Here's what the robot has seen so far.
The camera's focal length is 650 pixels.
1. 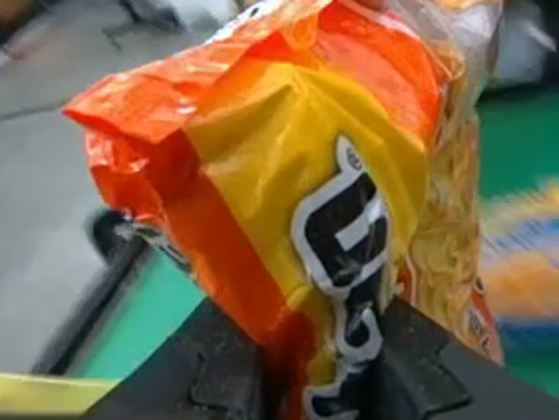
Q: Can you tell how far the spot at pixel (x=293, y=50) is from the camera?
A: 8.5 centimetres
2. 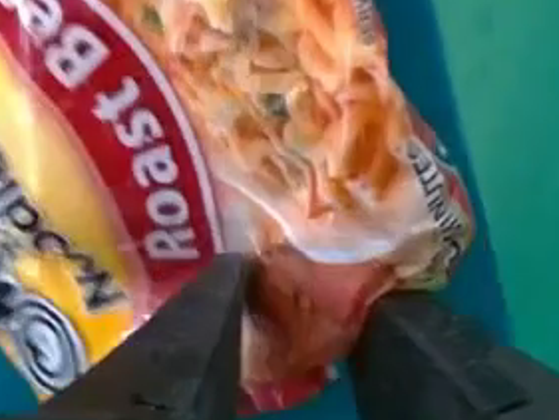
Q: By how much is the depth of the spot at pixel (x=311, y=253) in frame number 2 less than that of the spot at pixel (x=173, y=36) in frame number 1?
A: 407.0 centimetres
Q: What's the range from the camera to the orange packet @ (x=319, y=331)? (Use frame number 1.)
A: 7.7 centimetres
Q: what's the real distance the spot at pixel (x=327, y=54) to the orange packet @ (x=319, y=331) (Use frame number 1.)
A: 3.7 centimetres
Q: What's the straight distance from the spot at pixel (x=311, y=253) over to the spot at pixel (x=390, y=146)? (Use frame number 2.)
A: 1.9 centimetres
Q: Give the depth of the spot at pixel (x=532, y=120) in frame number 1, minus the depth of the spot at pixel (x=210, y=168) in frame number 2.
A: 42.7 centimetres
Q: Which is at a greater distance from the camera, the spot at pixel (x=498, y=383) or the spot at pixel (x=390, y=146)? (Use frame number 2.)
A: the spot at pixel (x=390, y=146)
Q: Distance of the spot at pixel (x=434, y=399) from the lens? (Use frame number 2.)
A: 7.1 centimetres
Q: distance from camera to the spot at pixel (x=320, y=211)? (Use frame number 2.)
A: 9.3 centimetres
